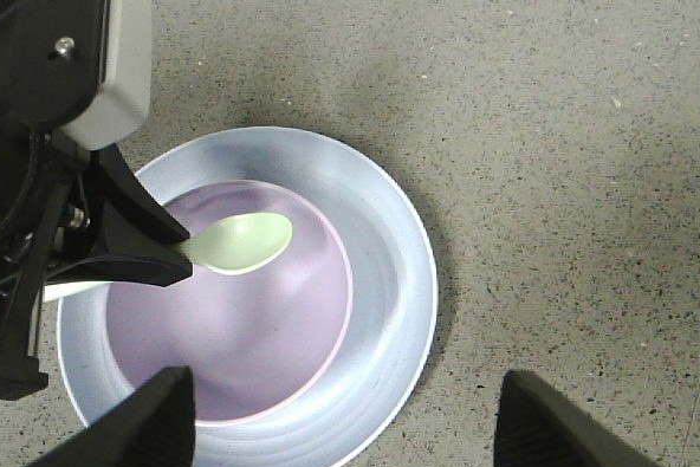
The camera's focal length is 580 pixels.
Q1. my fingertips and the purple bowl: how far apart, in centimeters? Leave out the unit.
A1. 22.2

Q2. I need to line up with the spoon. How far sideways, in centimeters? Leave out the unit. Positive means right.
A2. -5.4

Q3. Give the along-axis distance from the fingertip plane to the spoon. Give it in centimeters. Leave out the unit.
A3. 17.3

